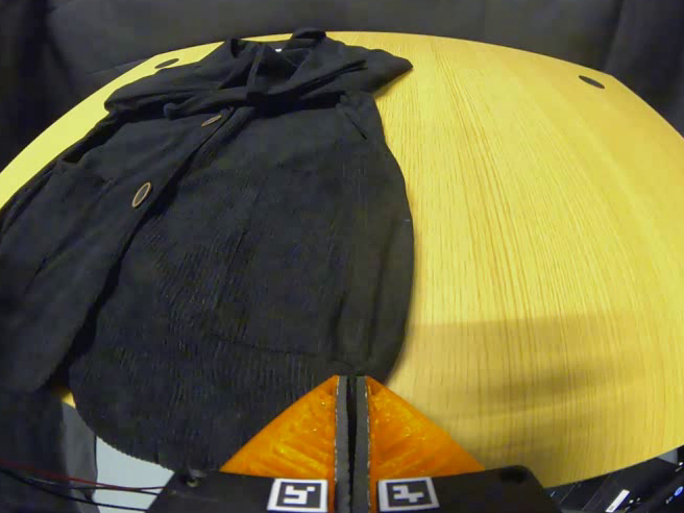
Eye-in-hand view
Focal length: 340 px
> For point (x=262, y=111) and point (x=126, y=325), how much farther from the camera is the first (m)? No need to be exact. Just the number.
0.13
> Can you tell if point (x=230, y=101) is closer to the camera than the table located at (x=582, y=244)?
nope
> Find the depth of point (x=510, y=260). Give it in m. No need to be exact. Just the number.
0.19
> Range to point (x=442, y=205) (m)? No need to be exact. Just the number.
0.22
> What's the difference between how far point (x=175, y=228) is and how far point (x=482, y=490) is from the camera (m)? No need to be exact. Just the number.
0.14
> How far off is point (x=230, y=101) from the table located at (x=582, y=244) (m)? No need to be exact. Just the number.
0.32
> Please give distance of point (x=510, y=260) from point (x=262, y=111). Give it in m. No need to be exact. Just the number.
0.25
